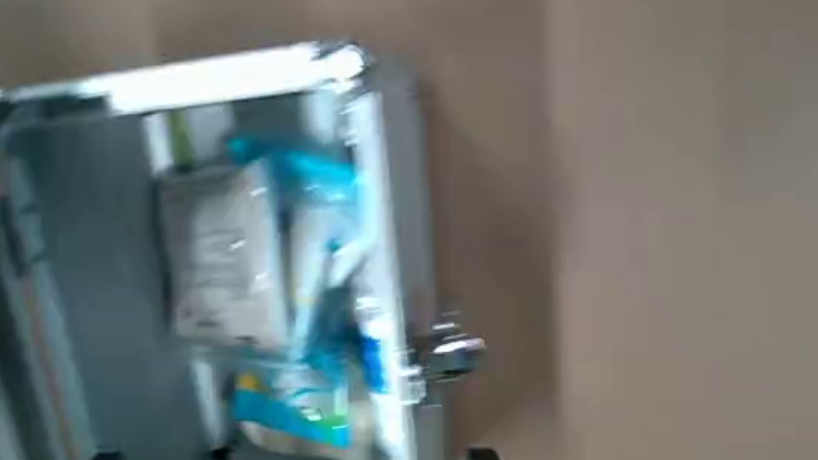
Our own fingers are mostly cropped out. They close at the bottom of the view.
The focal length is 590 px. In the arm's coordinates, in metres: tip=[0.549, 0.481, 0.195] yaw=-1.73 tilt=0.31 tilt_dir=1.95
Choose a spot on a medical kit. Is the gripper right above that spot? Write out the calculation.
Medical kit: at (386, 341)
Spot straight below the gripper: (409, 258)
Gap right in the image ≈ 0.009 m (measured in the arm's xy plane; from this camera angle, the point appears left of the landing spot)
Gap up in the image ≈ 0.001 m
Image right, in the arm's axes = (cos(yaw), sin(yaw)) = (cos(-1.73), sin(-1.73)) = (-0.159, -0.987)
Image up, in the arm's axes = (-sin(yaw), cos(yaw)) = (0.987, -0.159)
Move = gap right × image right + gap up × image up = 0.009 × (-0.159, -0.987) + 0.001 × (0.987, -0.159) = (0.000, -0.009) m
Goal = tip + move = (0.549, 0.481) + (0.000, -0.009) = (0.549, 0.472) m
Length of the move = √(0.000² + (-0.009)²) = 0.009 m
Lined up (within 0.02 m)? 0.009 < 0.02, so yes
